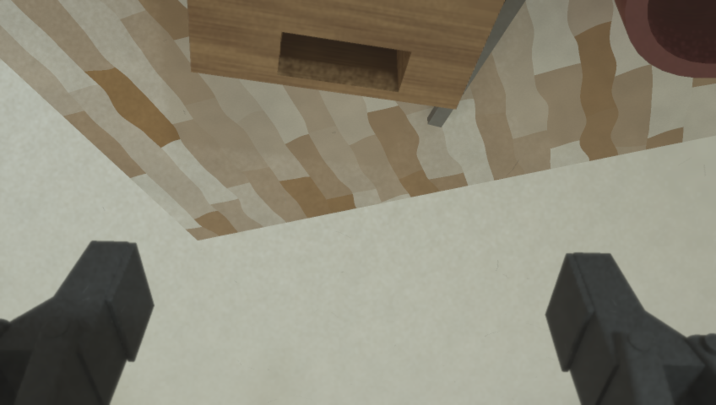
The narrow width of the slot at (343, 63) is 0.022 metres.
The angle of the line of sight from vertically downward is 54 degrees.
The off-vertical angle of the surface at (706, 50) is 0 degrees.
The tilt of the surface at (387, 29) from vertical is 90 degrees.
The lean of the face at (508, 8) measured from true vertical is 90 degrees.
